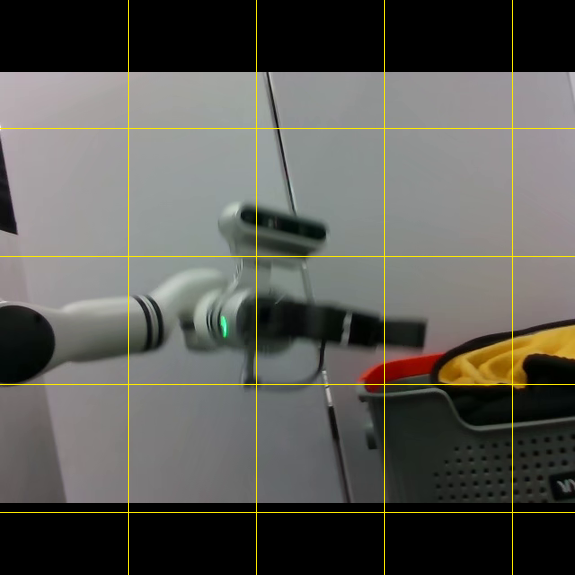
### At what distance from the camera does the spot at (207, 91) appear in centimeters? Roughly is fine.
74 cm

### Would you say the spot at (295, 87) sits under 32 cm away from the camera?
No

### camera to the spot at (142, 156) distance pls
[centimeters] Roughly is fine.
75 cm

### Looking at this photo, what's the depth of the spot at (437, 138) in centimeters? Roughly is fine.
72 cm

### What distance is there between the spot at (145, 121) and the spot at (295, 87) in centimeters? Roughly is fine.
21 cm

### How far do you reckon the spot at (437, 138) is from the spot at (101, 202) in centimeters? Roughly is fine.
46 cm

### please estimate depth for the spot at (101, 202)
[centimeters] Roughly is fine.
75 cm

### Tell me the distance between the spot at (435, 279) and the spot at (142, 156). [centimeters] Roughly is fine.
43 cm

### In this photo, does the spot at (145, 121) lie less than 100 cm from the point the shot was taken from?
Yes

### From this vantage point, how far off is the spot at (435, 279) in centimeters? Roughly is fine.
71 cm

